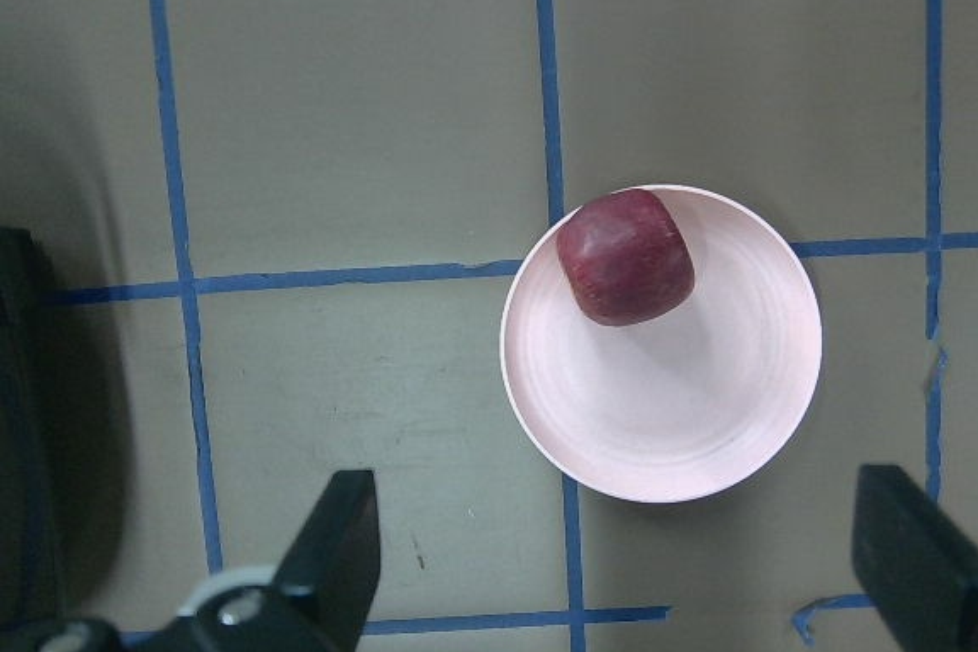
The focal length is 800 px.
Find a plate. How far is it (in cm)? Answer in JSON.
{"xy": [663, 410], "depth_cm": 51.4}
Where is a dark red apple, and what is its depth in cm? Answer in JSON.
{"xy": [623, 255], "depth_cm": 42.7}
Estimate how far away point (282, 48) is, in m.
0.493
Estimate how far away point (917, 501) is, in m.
0.128
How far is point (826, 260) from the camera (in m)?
0.510
